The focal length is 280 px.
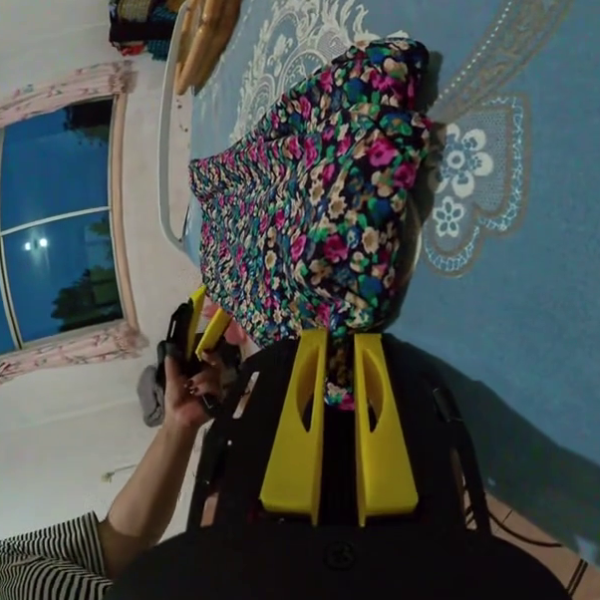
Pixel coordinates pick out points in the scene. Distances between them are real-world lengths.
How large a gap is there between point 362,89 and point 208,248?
0.559 m

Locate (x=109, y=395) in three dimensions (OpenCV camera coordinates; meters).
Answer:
(-3.176, 1.400, 3.875)

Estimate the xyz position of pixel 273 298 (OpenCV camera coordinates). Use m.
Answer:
(-0.037, -0.003, 0.389)

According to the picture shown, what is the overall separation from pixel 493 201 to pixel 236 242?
45.1 cm

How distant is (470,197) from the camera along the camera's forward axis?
0.170m

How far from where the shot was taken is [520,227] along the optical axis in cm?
13.9

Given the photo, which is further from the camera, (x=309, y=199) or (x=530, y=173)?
(x=309, y=199)

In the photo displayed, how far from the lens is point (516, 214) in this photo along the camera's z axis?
0.463 ft

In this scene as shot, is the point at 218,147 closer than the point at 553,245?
No

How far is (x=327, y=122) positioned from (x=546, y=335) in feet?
0.867

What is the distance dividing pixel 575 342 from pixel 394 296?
0.149 m

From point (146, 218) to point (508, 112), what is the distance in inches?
178.44

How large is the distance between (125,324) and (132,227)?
160.7 centimetres

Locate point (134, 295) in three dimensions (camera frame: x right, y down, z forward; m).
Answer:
(-2.645, -0.143, 4.119)

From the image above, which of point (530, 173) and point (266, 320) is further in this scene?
point (266, 320)

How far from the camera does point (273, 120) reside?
1.108 feet

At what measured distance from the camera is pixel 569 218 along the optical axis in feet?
0.365

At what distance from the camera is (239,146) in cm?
45.4

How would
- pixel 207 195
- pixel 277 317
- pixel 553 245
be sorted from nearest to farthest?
1. pixel 553 245
2. pixel 277 317
3. pixel 207 195

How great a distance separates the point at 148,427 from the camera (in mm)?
3490

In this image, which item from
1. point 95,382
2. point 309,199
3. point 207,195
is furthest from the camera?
point 95,382

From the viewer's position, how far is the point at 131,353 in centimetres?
414.0

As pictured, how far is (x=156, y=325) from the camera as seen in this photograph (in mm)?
4370
